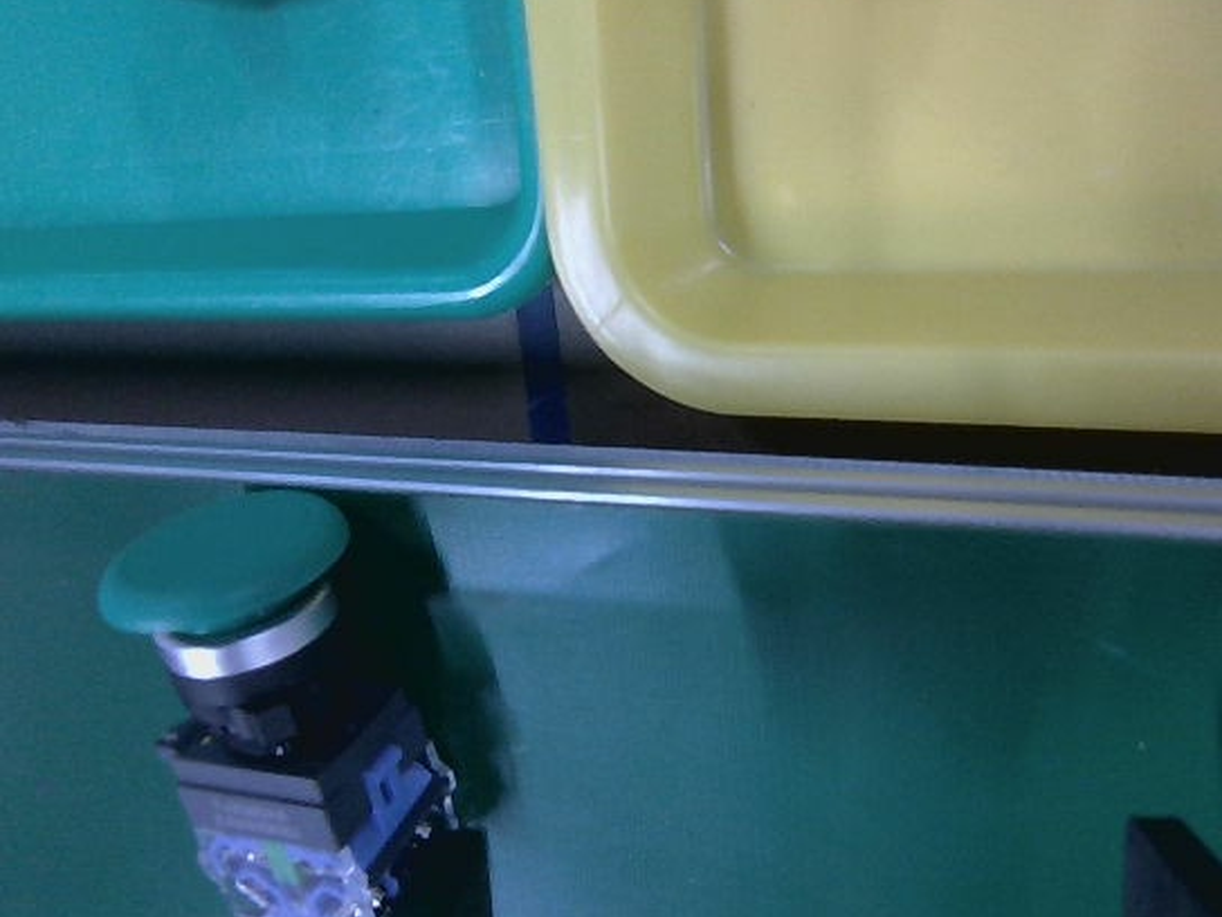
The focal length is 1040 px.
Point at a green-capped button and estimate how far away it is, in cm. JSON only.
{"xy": [212, 572], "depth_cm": 18.4}
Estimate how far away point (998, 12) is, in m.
0.191
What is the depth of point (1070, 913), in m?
0.170
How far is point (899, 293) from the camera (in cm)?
20.5
